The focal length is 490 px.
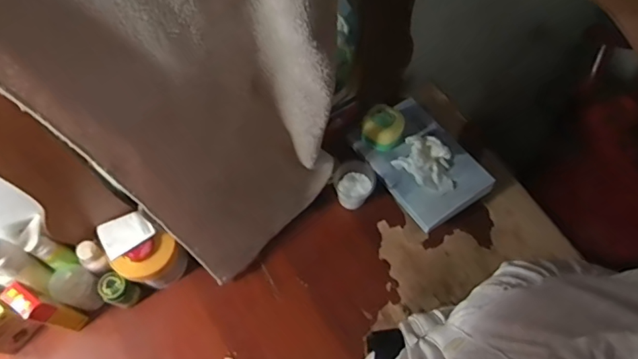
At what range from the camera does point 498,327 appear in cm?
30.0

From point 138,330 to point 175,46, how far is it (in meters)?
0.473

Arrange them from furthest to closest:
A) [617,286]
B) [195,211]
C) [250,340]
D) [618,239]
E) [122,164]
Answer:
[618,239] → [250,340] → [195,211] → [122,164] → [617,286]

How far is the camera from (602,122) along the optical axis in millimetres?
1048

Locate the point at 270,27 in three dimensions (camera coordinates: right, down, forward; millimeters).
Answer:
(-48, -151, 484)

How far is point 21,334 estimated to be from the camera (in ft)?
2.296

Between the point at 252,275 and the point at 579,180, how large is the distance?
0.822 metres

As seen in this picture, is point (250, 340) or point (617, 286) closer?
point (617, 286)

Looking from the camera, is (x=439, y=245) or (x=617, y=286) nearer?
(x=617, y=286)

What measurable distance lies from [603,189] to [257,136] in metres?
0.825

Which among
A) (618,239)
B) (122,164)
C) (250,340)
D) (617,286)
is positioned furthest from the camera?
(618,239)

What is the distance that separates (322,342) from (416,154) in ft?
1.055

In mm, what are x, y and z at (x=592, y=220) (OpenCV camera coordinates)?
(632, 94, 1123)

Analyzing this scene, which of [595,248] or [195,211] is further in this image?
[595,248]

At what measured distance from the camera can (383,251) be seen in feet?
2.536

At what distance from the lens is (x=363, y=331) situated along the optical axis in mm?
724

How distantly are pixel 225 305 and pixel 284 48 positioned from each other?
41.1 centimetres

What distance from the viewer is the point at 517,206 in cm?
80.4

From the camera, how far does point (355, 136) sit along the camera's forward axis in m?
0.816

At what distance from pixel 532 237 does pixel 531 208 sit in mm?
48

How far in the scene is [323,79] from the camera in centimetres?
53.3

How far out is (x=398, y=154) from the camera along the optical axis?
2.599 ft

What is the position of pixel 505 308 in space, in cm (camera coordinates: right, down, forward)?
(11.9, 8.3, 31.1)
